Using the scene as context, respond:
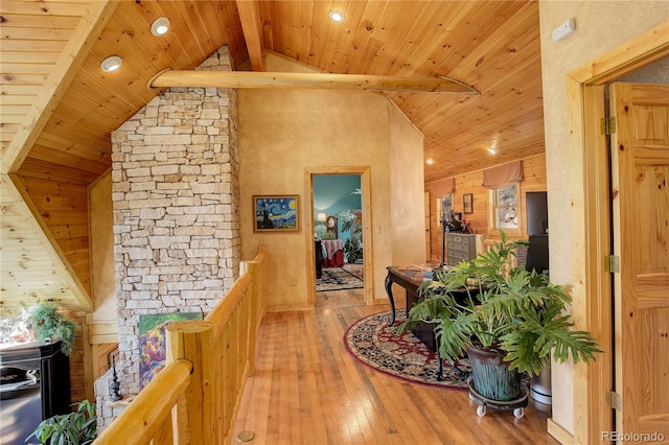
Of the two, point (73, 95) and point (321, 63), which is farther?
point (321, 63)

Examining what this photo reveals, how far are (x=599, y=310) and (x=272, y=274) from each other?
381cm

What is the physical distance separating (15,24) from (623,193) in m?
4.04

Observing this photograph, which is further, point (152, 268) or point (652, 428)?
point (152, 268)

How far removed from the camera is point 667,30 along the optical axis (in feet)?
4.33

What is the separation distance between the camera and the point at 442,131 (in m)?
5.05

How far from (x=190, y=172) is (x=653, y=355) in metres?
4.38

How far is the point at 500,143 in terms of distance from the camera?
196 inches

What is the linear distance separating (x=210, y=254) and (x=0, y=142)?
2149mm

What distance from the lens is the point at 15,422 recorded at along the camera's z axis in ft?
13.8

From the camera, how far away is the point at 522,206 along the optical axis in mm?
5695

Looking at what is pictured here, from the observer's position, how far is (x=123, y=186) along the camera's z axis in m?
3.92

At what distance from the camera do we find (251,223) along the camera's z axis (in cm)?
467

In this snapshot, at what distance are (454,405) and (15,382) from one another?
559cm

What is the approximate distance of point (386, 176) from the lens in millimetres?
4812

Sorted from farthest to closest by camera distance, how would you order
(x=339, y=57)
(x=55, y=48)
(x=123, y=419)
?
(x=339, y=57), (x=55, y=48), (x=123, y=419)

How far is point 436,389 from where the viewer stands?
2.43 meters

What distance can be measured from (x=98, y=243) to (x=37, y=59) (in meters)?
2.84

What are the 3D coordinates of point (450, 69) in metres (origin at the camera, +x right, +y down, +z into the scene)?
(1.27, -1.69, 3.54)

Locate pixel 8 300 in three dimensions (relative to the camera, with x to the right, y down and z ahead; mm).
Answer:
(-4386, 1049, 4324)

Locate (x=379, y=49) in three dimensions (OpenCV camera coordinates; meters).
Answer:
(0.52, -1.96, 3.65)

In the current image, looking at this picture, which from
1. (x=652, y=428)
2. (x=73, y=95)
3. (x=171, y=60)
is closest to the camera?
(x=652, y=428)
